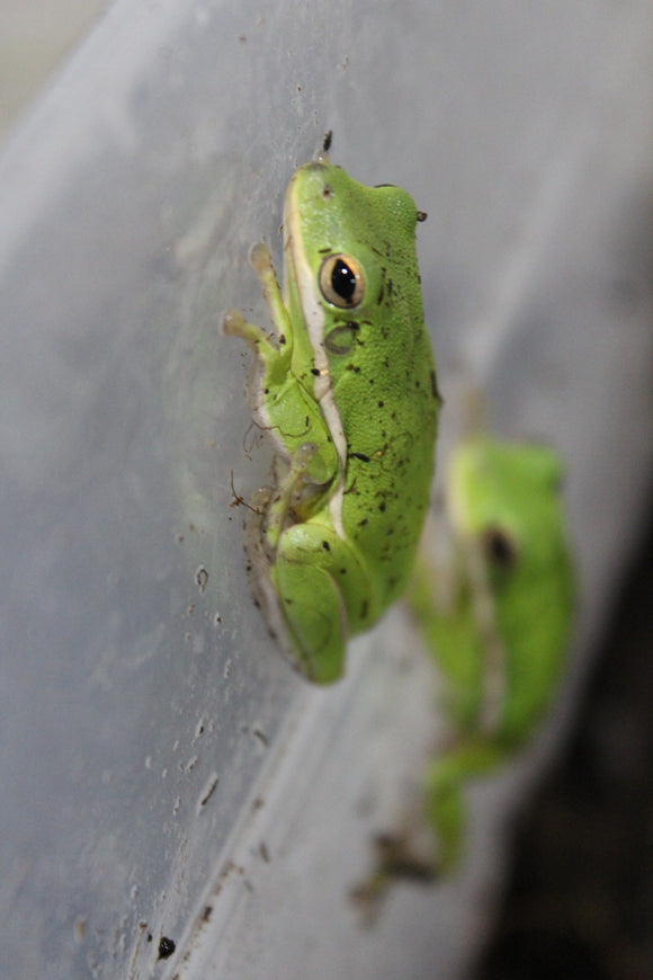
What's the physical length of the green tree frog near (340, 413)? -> About 44 mm.
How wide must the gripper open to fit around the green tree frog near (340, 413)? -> I'd estimate 15 mm.
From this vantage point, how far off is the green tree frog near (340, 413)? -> Roughly 113 mm.
